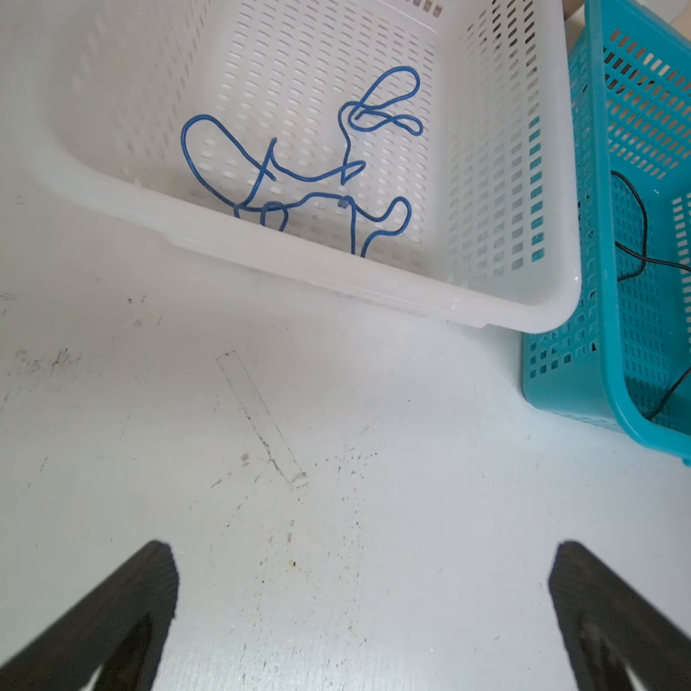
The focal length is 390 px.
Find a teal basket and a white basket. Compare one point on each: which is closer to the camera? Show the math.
Teal basket: pixel (671, 123), depth ≈ 39.1 cm
White basket: pixel (118, 68), depth ≈ 18.1 cm
Compare the depths: 18.1 < 39.1
Answer: white basket
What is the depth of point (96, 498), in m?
0.196
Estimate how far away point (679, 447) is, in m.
0.209
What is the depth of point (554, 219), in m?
0.222
